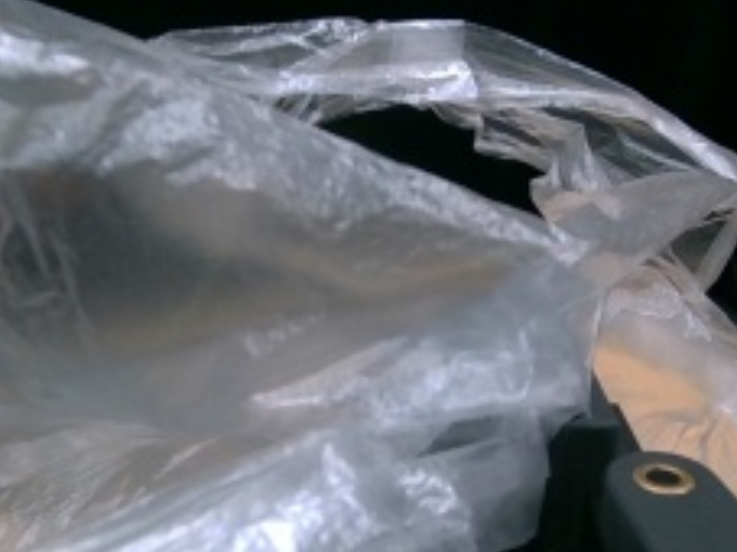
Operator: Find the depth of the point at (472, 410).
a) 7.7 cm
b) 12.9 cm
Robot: a)
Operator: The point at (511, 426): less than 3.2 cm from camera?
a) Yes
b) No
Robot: b)
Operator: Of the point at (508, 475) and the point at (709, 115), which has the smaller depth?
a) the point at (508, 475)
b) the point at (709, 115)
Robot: a)
